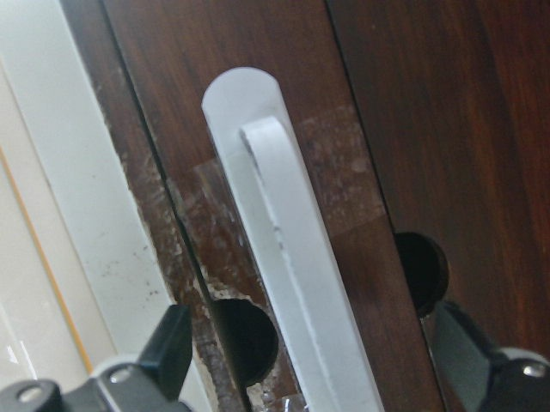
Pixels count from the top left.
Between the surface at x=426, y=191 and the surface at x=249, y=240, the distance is 3.0 in.
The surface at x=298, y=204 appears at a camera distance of 4.8 in.
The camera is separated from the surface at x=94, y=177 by 6.0 in.
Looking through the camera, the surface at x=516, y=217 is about 6.9 in away.
